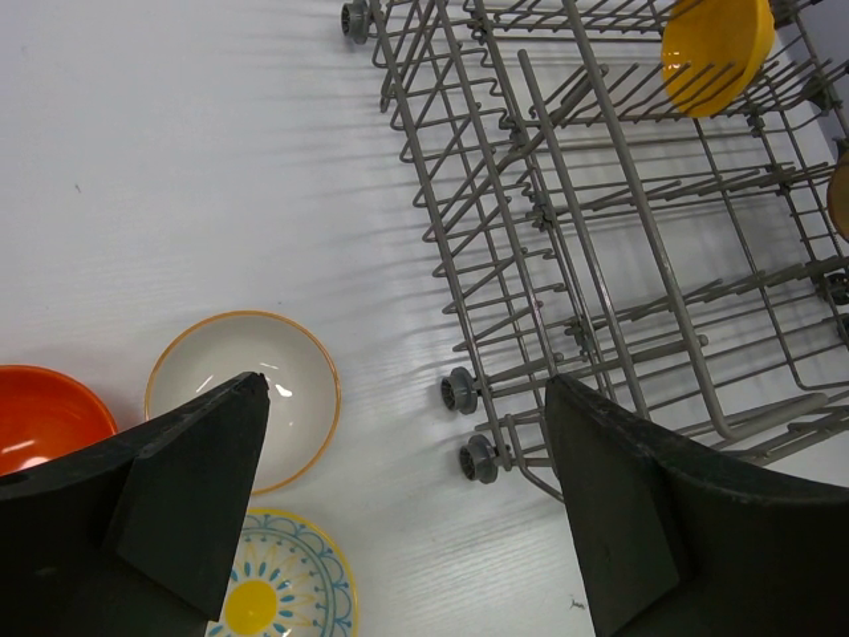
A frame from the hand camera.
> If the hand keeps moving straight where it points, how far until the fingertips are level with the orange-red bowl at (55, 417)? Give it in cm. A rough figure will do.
6 cm
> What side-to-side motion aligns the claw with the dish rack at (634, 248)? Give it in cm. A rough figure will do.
Right by 20 cm
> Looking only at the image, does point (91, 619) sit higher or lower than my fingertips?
Lower
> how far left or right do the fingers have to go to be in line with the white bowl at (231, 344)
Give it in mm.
Left by 123 mm
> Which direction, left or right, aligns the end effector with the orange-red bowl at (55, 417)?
Left
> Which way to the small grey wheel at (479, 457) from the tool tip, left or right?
Right
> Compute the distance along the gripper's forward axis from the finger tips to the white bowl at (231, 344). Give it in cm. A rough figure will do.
12 cm
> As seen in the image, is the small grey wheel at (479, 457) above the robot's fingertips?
No
